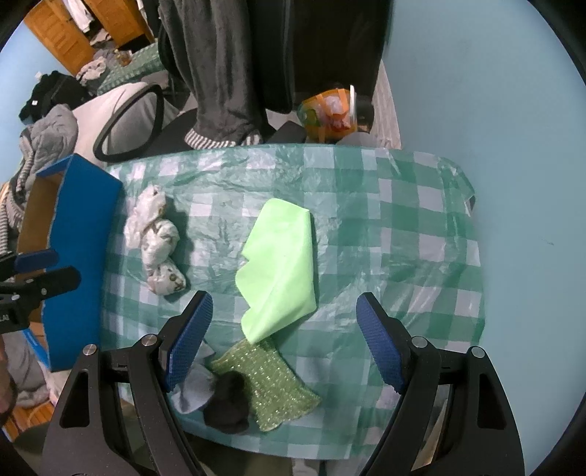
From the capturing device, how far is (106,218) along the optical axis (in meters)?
0.27

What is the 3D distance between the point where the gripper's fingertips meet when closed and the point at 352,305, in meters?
0.11

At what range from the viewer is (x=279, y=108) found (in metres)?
0.43

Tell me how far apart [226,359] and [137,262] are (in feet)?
0.57

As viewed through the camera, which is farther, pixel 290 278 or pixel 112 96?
pixel 112 96

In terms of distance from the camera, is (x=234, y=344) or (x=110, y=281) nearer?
(x=234, y=344)

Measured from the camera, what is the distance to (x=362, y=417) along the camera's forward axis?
0.18 meters

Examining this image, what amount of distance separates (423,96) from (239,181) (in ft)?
1.45

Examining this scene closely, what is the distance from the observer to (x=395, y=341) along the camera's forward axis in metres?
0.07

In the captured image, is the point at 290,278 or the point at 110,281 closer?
the point at 290,278

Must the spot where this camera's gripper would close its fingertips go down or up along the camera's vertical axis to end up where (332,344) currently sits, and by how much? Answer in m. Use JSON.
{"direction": "down", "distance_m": 0.070}

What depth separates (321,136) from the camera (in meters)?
0.70

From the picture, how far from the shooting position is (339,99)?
0.66 meters

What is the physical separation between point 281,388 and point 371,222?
0.20 metres

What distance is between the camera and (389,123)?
2.104ft

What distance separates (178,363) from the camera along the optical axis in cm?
7.0

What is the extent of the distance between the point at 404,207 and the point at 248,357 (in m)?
0.23

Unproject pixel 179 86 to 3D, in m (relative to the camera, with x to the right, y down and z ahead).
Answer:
(-0.709, -1.030, 1.170)

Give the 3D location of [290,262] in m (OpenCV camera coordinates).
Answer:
(0.007, 0.024, 0.215)

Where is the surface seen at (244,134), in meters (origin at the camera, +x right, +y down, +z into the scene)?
(-0.094, -0.246, 0.500)

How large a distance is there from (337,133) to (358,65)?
0.39 m

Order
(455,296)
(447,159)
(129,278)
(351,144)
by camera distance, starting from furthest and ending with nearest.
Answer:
(351,144) > (129,278) > (447,159) > (455,296)

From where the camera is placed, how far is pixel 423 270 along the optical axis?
205 millimetres

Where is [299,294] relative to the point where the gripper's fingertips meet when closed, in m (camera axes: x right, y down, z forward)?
(0.013, 0.016, 0.073)

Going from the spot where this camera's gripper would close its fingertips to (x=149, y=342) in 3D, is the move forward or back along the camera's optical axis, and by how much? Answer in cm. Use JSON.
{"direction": "back", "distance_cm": 6.0}

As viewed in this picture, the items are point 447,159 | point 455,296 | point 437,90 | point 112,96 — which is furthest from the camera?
point 112,96

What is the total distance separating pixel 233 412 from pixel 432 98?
58.6 cm
